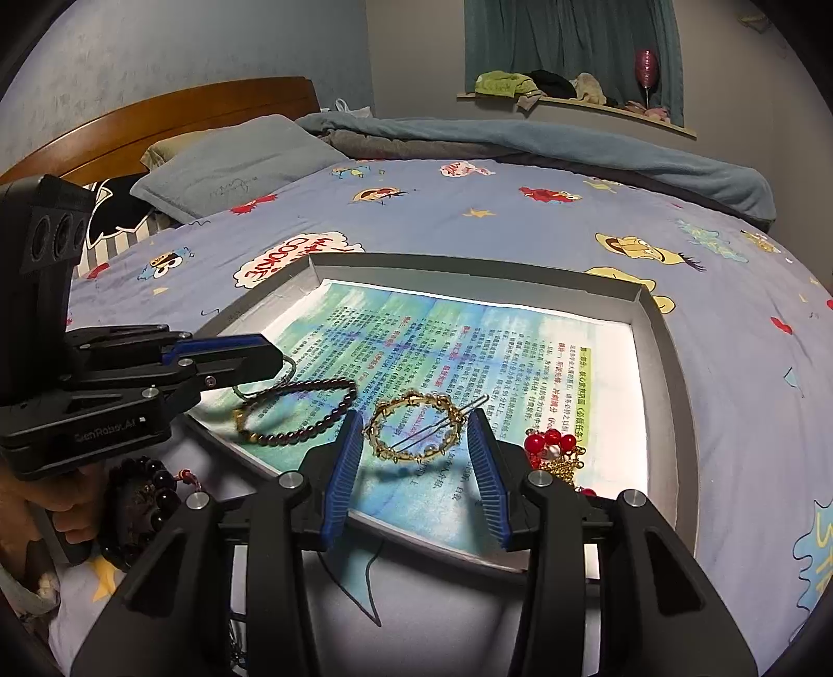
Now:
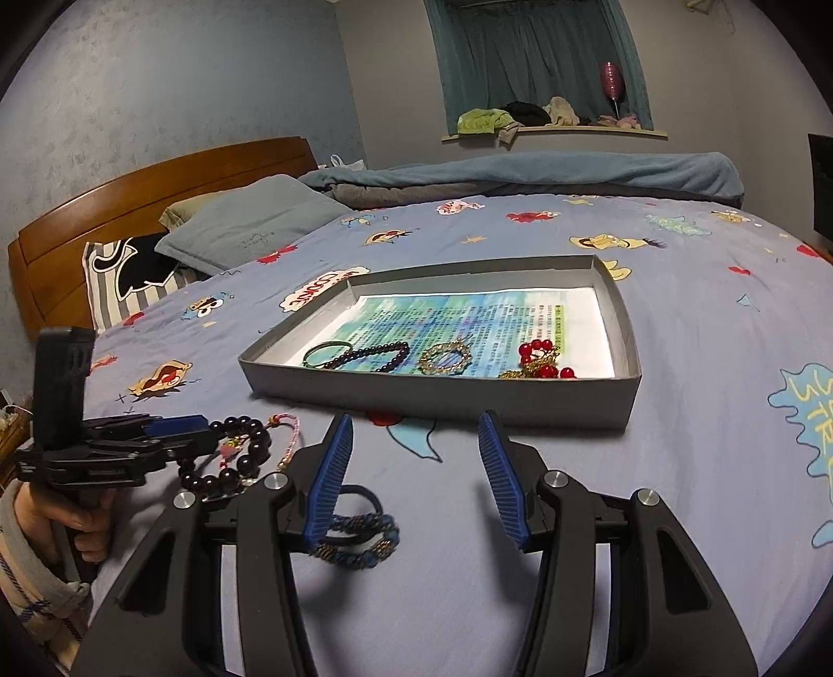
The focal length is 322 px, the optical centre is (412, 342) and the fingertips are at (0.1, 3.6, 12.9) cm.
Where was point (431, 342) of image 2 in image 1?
[399, 383]
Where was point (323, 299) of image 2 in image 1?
[278, 280]
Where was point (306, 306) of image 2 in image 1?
[259, 286]
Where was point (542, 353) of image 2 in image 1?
[558, 452]
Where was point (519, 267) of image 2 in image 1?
[539, 279]
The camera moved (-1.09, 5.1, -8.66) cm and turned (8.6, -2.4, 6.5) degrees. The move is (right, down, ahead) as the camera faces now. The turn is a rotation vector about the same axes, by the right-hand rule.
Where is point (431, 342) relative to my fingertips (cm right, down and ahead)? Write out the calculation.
Match in image 1: (399, 383)
Lens distortion: small
Corrected for the turn = (399, 383) rotated by (-8.6, 2.4, -6.5) degrees = (420, 434)
Parallax in y = 434 − 342 = 92 px
Pixels from centre = 434 − 342 = 92 px
Depth = (focal length × move down − pixels from centre × move ahead) ÷ parallax = (322 × 5.1 − 92 × (-8.66)) ÷ 92 = (1642.2 − (-796.72)) ÷ 92 = 2438.92 ÷ 92 = 26.5 cm
Right of the camera = (x − centre x) × depth ÷ focal length = (431 − 412) × 26.5 ÷ 322 = 1.6 cm
Down from the camera = (y − centre y) × depth ÷ focal length = (342 − 342) × 26.5 ÷ 322 = 0.0 cm
From the fingertips = (right, down, depth) − fingertips = (1.6, 0.0, 26.5) − (0.1, 3.6, 12.9) = (1.5, -3.6, 13.6) cm
Would closing now pinch that exact spot? no
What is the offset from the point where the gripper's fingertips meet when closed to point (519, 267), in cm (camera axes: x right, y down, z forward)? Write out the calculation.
Match in image 1: (539, 279)
Lens distortion: small
Corrected for the turn = (539, 279) rotated by (-8.6, 2.4, -6.5) degrees = (547, 313)
Parallax in y = 313 − 267 = 46 px
Pixels from centre = 313 − 342 = -29 px
Depth = (focal length × move down − pixels from centre × move ahead) ÷ parallax = (322 × 5.1 − (-29) × (-8.66)) ÷ 46 = (1642.2 − 251.14) ÷ 46 = 1391.06 ÷ 46 = 30.2 cm
Right of the camera ≈ 10.7 cm
Down from the camera ≈ -7.5 cm
From the fingertips = (right, down, depth) − fingertips = (10.7, -7.5, 30.2) − (0.1, 3.6, 12.9) = (10.6, -11.1, 17.3) cm
Would closing now pinch that exact spot? no
